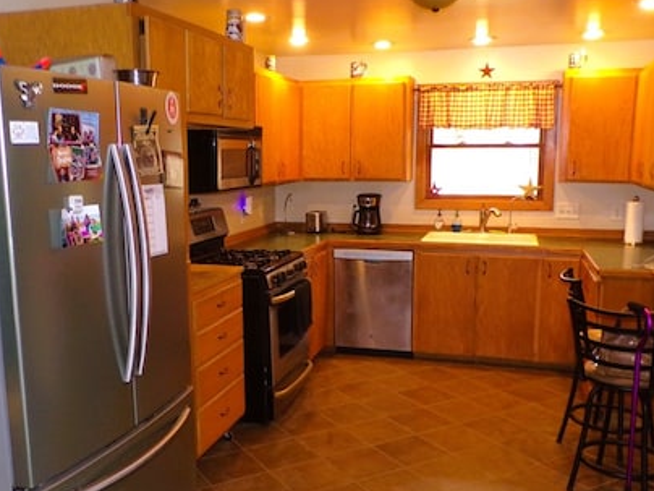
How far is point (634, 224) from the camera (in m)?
4.773
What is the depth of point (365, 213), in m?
5.453
